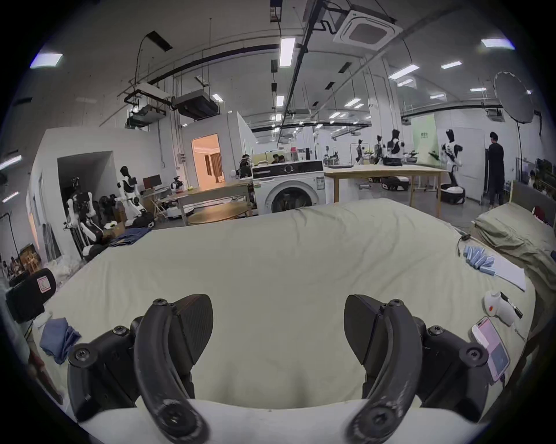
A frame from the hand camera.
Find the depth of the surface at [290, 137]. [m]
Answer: about 7.23 meters
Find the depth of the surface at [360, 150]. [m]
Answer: about 5.48 meters
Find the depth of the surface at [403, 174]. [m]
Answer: about 1.27 meters
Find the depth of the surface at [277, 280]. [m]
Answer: about 0.40 meters
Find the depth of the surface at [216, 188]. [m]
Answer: about 1.37 meters
